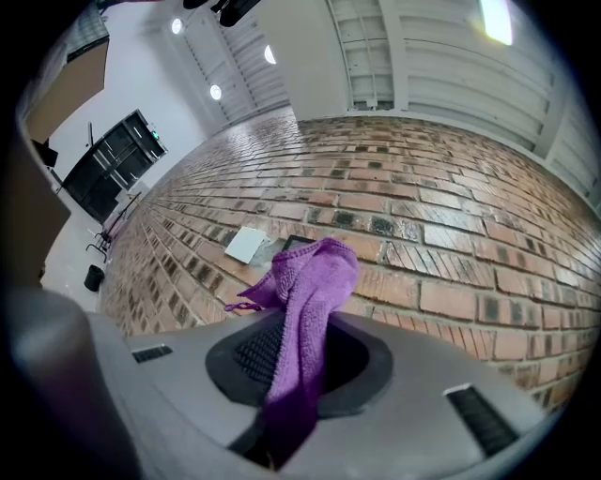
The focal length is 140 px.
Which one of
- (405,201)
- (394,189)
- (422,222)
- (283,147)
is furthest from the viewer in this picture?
(283,147)

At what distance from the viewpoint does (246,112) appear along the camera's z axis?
3.664m

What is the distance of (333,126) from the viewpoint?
0.704m

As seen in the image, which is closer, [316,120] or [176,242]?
[176,242]

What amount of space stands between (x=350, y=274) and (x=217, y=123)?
6753mm

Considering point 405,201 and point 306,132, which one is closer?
point 405,201

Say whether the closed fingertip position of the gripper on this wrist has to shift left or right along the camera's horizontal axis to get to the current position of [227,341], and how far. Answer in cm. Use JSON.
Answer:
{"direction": "left", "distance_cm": 2.7}

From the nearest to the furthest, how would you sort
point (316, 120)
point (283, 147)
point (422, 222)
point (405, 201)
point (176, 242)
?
point (422, 222), point (405, 201), point (176, 242), point (283, 147), point (316, 120)

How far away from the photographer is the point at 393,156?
39.6cm

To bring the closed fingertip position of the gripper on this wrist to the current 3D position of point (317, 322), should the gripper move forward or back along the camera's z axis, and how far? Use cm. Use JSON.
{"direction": "back", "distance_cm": 2.5}

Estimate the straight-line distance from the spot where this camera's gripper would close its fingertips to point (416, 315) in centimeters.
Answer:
20.0

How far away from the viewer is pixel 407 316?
0.554ft

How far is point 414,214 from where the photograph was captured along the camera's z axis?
0.854 ft

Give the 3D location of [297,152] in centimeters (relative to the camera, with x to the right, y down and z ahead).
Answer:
(-2.0, -38.9, 59.1)

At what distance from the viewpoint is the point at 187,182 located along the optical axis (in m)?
1.024

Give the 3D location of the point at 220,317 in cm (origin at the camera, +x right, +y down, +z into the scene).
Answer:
(-17.2, 16.9, 25.4)

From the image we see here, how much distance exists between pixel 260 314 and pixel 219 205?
1.856ft

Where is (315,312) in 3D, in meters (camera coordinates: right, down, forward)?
(0.009, 0.048, 0.085)

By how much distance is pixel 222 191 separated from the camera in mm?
595

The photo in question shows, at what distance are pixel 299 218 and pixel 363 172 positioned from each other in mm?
243

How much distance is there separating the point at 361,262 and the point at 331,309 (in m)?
0.171

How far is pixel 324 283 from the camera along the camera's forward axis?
10.1 centimetres

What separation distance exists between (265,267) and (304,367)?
0.236 meters

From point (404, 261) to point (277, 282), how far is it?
0.755 feet

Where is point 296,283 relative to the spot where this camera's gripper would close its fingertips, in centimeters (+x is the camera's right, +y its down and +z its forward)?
(0.3, -2.1, -0.9)

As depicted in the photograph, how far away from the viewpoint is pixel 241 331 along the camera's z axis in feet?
0.204

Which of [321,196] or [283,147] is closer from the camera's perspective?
[321,196]
